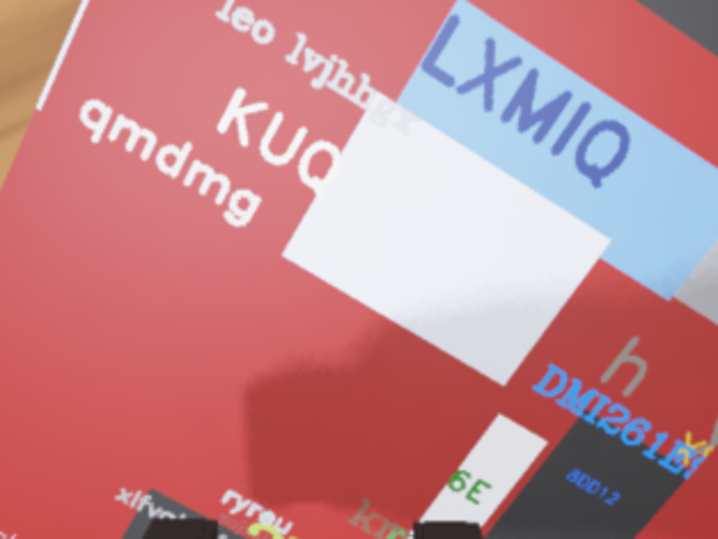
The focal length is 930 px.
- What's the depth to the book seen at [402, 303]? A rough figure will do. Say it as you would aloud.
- Seventeen centimetres
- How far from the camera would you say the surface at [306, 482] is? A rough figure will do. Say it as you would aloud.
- Eighteen centimetres
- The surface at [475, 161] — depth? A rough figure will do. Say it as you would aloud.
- Sixteen centimetres
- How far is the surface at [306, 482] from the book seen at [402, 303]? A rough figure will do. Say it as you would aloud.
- Four centimetres
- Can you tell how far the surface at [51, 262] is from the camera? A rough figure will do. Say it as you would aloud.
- Seventeen centimetres
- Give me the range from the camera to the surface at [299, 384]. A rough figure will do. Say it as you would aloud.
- Eighteen centimetres
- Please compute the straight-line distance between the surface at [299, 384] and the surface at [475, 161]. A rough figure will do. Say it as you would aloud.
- Five centimetres
